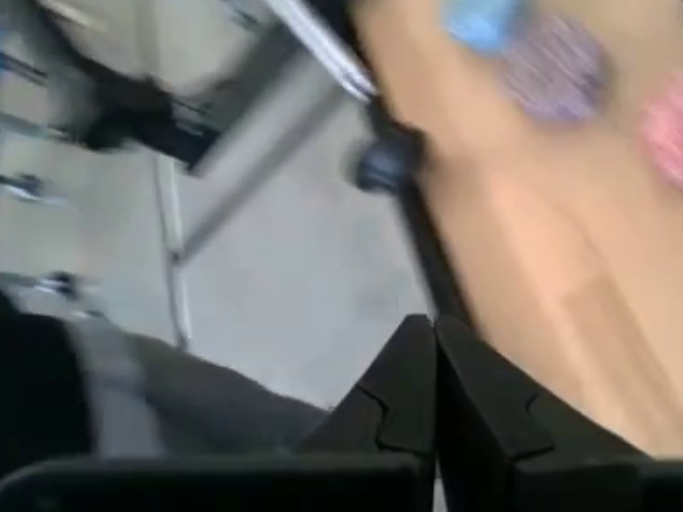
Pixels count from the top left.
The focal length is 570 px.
- the spot at pixel (x=21, y=193) camera distance: 3.81 meters.
- estimated 3D distance, the spot at pixel (x=497, y=258) to the spot at pixel (x=294, y=351): 1.50 meters.
- depth reading for the spot at pixel (x=330, y=374): 1.69 meters.
- distance from the spot at pixel (x=285, y=362) to the spot at pixel (x=25, y=137): 3.11 meters.
- distance from camera to the spot at pixel (x=285, y=362): 1.85 meters.
- estimated depth of the spot at pixel (x=294, y=351): 1.83 meters.
